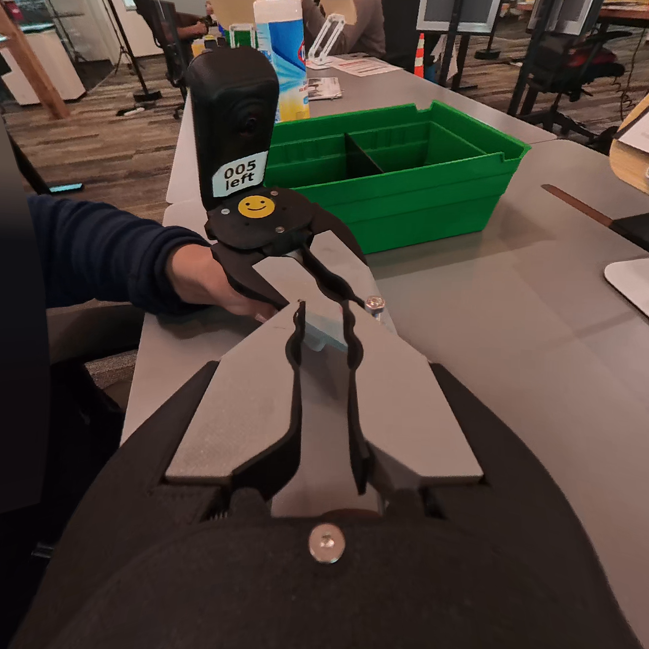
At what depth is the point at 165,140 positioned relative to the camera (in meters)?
3.13

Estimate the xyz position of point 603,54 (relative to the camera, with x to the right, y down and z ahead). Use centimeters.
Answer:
(183.6, -177.5, 205.8)

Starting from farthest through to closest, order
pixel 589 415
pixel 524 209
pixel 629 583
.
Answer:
pixel 524 209 > pixel 589 415 > pixel 629 583

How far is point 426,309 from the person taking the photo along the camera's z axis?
32.1 centimetres

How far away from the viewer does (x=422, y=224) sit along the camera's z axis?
1.214ft

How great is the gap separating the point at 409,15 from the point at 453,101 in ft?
5.38

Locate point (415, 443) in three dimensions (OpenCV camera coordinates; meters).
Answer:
(0.021, 0.027, 0.070)

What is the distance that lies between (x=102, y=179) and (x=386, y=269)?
3113 mm

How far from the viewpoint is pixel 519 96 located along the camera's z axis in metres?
0.87

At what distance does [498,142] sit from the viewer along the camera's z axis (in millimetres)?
366

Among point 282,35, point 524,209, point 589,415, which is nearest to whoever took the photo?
point 589,415

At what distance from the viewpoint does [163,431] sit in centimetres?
7.2

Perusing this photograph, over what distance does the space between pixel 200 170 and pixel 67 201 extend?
23.4 cm

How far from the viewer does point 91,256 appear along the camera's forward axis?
1.013 feet

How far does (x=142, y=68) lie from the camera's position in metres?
5.08

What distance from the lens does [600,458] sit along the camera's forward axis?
0.698ft

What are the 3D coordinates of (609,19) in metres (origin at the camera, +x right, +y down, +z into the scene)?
(1.727, -1.849, 1.899)

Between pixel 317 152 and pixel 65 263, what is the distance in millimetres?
354

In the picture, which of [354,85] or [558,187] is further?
[354,85]

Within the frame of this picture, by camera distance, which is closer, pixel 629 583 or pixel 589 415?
pixel 629 583

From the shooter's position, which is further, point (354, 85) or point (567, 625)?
point (354, 85)

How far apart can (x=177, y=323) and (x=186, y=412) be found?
0.28m

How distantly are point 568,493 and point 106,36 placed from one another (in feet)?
24.54
